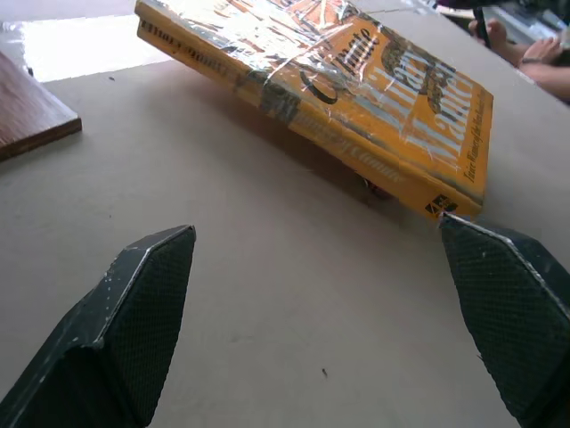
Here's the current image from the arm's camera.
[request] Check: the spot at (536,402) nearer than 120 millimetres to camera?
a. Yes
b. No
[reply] a
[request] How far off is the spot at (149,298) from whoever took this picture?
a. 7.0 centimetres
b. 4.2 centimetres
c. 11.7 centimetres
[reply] a
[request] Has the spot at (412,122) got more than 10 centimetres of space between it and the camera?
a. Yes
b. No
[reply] a
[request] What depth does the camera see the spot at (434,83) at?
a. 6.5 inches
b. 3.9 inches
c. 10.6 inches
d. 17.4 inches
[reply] c
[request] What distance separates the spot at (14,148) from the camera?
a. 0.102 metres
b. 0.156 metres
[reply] b
